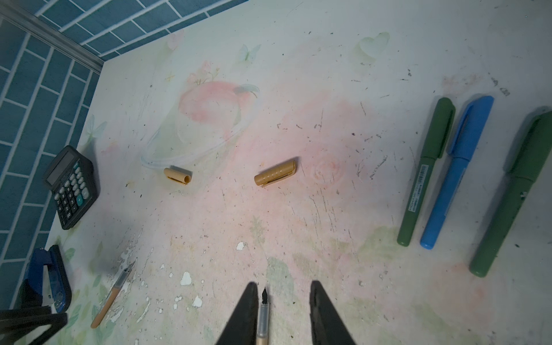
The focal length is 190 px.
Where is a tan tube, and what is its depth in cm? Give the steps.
Location: (284, 169)
Endpoints: (255, 182), (295, 165)
Size in the image = sqrt((295 - 255)**2 + (182 - 165)**2) = 43 px
Actual size ~ 5.7 cm
Depth = focal length * actual size / size in the image = 190 * 5.7 / 43 = 25.2 cm
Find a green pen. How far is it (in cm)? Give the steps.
Location: (443, 114)
Endpoints: (403, 245), (449, 98)
Size in the image = sqrt((449 - 403)**2 + (245 - 98)**2) = 154 px
Actual size ~ 13.7 cm
Depth = focal length * actual size / size in the image = 190 * 13.7 / 154 = 16.9 cm
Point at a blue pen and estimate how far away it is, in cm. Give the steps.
Location: (478, 109)
Endpoints: (423, 247), (482, 97)
Size in the image = sqrt((482 - 423)**2 + (247 - 97)**2) = 161 px
Actual size ~ 13.7 cm
Depth = focal length * actual size / size in the image = 190 * 13.7 / 161 = 16.2 cm
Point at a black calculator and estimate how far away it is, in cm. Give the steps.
Location: (67, 177)
Endpoints: (59, 152), (84, 213)
Size in the image = sqrt((84 - 59)**2 + (213 - 152)**2) = 66 px
Actual size ~ 15.1 cm
Depth = focal length * actual size / size in the image = 190 * 15.1 / 66 = 43.5 cm
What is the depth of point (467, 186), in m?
0.174
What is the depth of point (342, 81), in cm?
24.6
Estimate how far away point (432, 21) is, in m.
0.218
